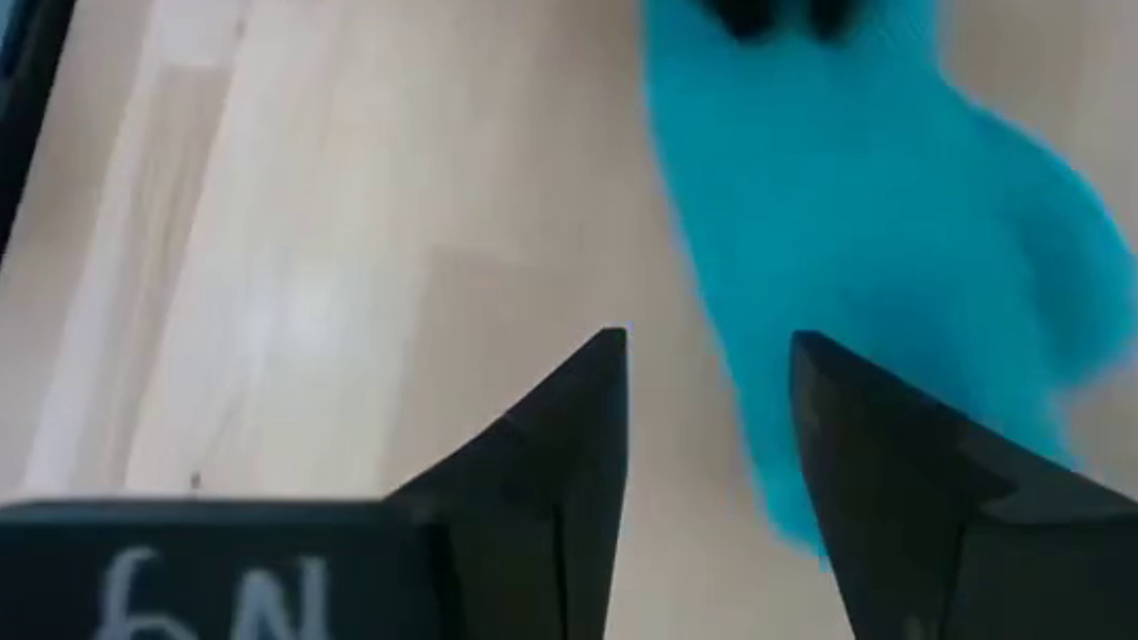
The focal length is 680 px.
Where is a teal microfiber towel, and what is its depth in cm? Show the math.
Position in the image: (897, 229)
Opposite edges: (689, 253), (1043, 145)
Size in the image = √((1043 − 689)² + (253 − 145)²) = 370 px
True size ≈ 8.1 cm
Distance = focal length × true size / size in the image = 680 × 8.1 / 370 = 14.9 cm
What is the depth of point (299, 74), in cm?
21.6
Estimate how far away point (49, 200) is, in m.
0.247
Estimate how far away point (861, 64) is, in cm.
16.2
